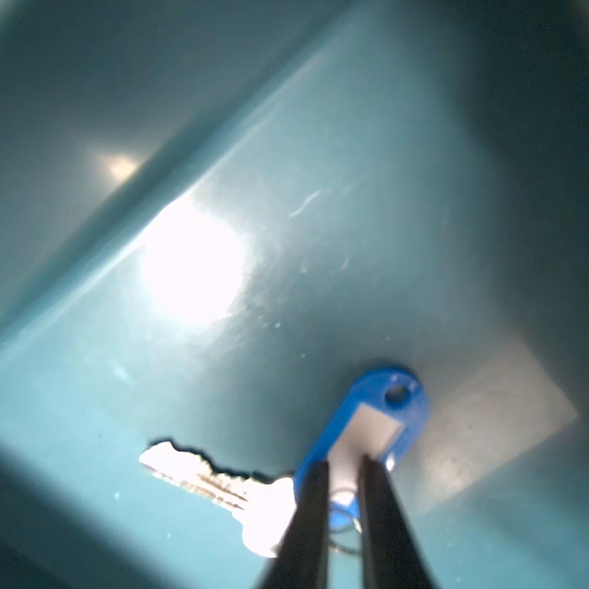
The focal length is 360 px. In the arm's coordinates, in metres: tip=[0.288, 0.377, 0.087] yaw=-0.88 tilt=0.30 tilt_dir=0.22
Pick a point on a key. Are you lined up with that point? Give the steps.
Key: pixel (260, 503)
Going straight down, the gripper lands at: (345, 476)
Error right in the picture ~ -0.023 m
Error up in the picture ~ -0.011 m
Picture right, in the arm's axes = (cos(yaw), sin(yaw)) = (cos(-0.88), sin(-0.88)) = (0.637, -0.771)
Picture up, in the arm's axes = (-sin(yaw), cos(yaw)) = (0.771, 0.637)
Move = error right * picture right + error up * picture up = -0.023 * (0.637, -0.771) + (-0.011) * (0.771, 0.637) = (-0.023, 0.011) m
Target = tip + move = (0.288, 0.377) + (-0.023, 0.011) = (0.265, 0.388) m
Length of the move = sqrt((-0.023)**2 + 0.011**2) = 0.025 m
Lined up (within 0.02 m)? 0.025 >= 0.02, so no
